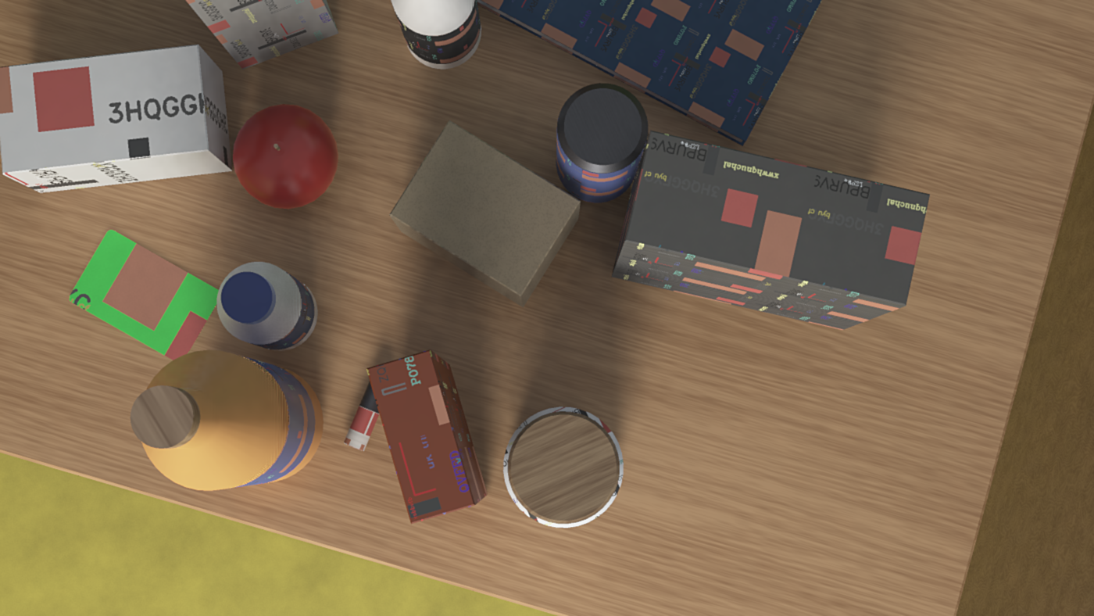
Judging from the image, how far is the bottle at 266,306 from point 677,130? Use centimetres.
=> 30.4
Is the box at 486,213 more distant from the camera than 200 centimetres? Reply YES or NO.
=> NO
Checking: how far is the box at 486,213 from point 557,162? Use centimetres.
=> 7.1
How far into the scene is point 677,130, counting from the camera? Use centimetres.
=> 114.4
Looking at this photo, what's the depth of the bottle at 266,306? Use centimetres.
=> 101.0
What's the z-distance of point 879,528 from the camera? Use centimetres.
=> 112.4
the depth at point 989,209? Use centimetres.
=> 114.0
So how far is point 989,209 from point 298,184? Use centimetres.
=> 44.7
